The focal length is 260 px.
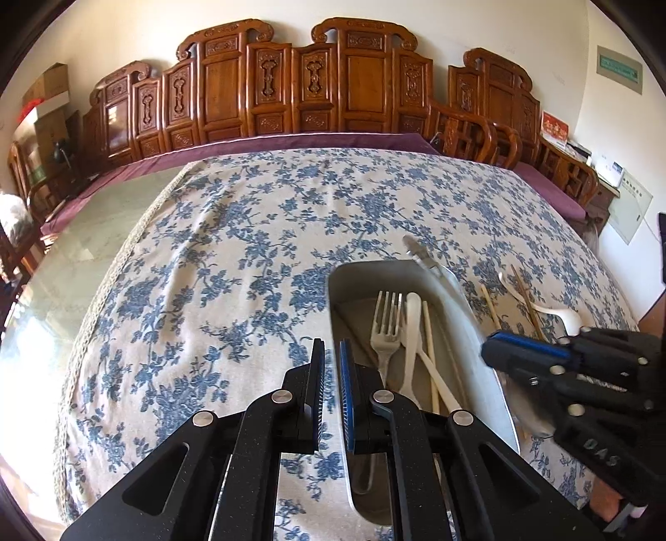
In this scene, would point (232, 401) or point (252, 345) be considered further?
point (252, 345)

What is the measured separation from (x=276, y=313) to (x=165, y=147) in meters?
1.38

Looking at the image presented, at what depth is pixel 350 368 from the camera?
0.315 feet

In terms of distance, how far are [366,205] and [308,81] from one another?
1005 mm

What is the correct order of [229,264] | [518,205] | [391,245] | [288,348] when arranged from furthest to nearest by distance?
[518,205]
[391,245]
[229,264]
[288,348]

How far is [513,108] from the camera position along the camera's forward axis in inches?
37.69

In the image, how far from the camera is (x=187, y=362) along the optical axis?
21.0cm

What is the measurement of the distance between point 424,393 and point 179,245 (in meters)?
0.36

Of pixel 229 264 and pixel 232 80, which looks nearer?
pixel 229 264

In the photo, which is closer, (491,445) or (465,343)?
(491,445)

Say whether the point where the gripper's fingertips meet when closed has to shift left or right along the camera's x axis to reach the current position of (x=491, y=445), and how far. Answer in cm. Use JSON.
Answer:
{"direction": "right", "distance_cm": 4.5}

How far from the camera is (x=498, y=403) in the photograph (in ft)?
0.48

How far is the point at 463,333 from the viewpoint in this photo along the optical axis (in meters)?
0.21

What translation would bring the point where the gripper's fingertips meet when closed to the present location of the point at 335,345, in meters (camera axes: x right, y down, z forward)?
(0.003, 0.023, 0.101)

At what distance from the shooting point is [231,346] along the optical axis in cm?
22.7

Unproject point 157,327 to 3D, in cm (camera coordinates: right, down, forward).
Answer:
(-19.1, 4.9, 22.9)

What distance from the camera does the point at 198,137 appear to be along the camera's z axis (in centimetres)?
103.2

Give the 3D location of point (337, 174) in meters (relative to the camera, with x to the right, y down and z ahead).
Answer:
(0.010, -0.217, 0.479)

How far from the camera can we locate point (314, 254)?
1.039ft

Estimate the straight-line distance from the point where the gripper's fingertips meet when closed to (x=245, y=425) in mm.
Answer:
71

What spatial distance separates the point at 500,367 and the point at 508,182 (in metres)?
0.68

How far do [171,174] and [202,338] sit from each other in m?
0.52

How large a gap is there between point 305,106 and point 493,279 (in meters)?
1.15

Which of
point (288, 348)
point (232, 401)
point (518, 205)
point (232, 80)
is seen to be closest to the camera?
point (232, 401)

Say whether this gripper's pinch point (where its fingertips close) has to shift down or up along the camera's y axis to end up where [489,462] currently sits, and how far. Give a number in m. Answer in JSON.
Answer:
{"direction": "down", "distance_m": 0.016}

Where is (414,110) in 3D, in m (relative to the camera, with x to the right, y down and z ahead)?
(0.412, -0.871, 1.029)

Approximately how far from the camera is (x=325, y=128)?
1.08m
